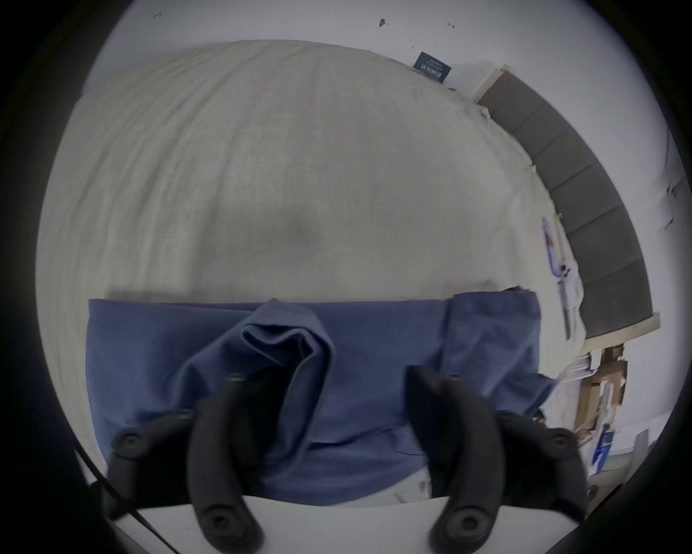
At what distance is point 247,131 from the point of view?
0.157 metres

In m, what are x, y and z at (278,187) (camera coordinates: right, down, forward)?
(-0.055, -0.073, 0.149)

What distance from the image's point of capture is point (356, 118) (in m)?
0.214

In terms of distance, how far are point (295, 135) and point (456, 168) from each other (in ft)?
0.779

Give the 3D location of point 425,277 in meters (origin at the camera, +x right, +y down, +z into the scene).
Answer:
(0.070, 0.000, 0.172)

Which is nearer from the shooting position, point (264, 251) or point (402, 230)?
point (264, 251)

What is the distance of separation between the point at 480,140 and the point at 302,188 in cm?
50.1

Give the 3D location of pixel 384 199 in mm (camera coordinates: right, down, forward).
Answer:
(36, -74, 182)

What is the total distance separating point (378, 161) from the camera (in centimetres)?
19.7

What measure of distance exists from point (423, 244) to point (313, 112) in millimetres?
205

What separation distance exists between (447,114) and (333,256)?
497 millimetres

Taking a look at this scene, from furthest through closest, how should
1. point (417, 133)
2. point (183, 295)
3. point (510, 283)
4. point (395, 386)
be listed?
point (417, 133) > point (510, 283) > point (395, 386) > point (183, 295)

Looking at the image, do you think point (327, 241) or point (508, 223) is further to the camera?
point (508, 223)

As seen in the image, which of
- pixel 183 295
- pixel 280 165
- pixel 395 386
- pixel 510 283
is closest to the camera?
pixel 183 295

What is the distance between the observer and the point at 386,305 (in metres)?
0.152

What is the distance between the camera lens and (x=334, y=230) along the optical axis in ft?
0.509

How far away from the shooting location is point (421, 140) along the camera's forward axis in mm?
248

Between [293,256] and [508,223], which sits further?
[508,223]

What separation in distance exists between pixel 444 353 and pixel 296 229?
0.153 meters

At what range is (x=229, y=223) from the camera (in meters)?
0.129

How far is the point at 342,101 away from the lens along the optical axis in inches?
8.75

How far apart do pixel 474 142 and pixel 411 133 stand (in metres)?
0.231

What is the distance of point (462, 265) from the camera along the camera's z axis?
19.5 cm
